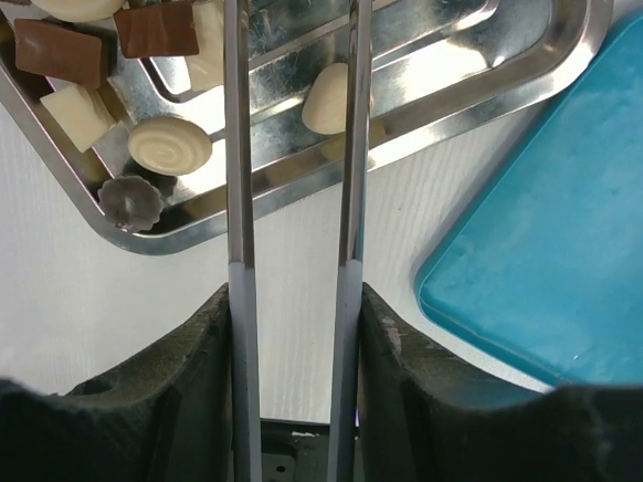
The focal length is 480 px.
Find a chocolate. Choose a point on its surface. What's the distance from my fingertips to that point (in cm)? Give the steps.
Where the fingertips would meet: at (296, 289), depth ≈ 14.9 cm
Chocolate: at (62, 53), depth ≈ 19.7 cm
Ahead = object depth − fingertip depth = 19.7 − 14.9 = 4.8 cm
Right of the fingertips ≈ -9.8 cm
Down from the fingertips ≈ -9.2 cm
Total distance = √(ahead² + right² + down²) = √(4.8² + (-9.8)² + (-9.2)²) = 14.3 cm
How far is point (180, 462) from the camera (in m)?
0.068
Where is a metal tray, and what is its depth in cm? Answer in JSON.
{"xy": [492, 28], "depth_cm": 20.9}
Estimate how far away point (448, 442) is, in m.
0.050
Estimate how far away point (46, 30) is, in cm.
19.3
